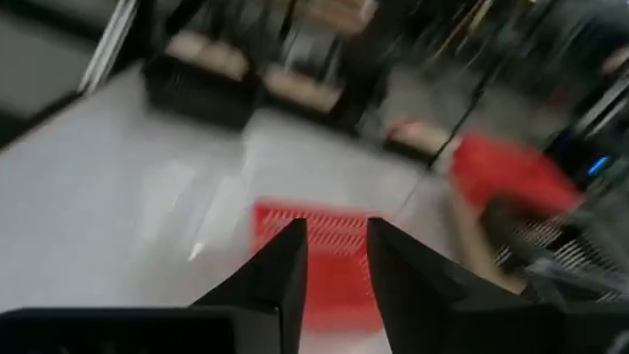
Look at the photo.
<question>Which is farther out, the spot at (58, 270) or the spot at (336, 197)? Reply in plain English.</question>
<answer>That would be the spot at (336, 197).</answer>
<question>I'm trying to figure out if the spot at (382, 15) or the spot at (5, 114) is closer to the camera. Which? Reply in plain English.</question>
<answer>The spot at (5, 114), it seems.</answer>
<question>What is the distance between the camera and the spot at (172, 103)? A rough figure will do. Reply in plain English.</question>
<answer>445 mm from the camera.</answer>
<question>Measure how much further back the spot at (588, 52) is relative to the spot at (158, 125). A rough figure will do. Reply in plain English.</question>
<answer>3310 mm.</answer>
<question>What's the as-the-crow-flies distance from the spot at (336, 197) to the spot at (172, 103)? A rough figure will do. Reply in plain English.</question>
<answer>That's roughly 246 mm.</answer>
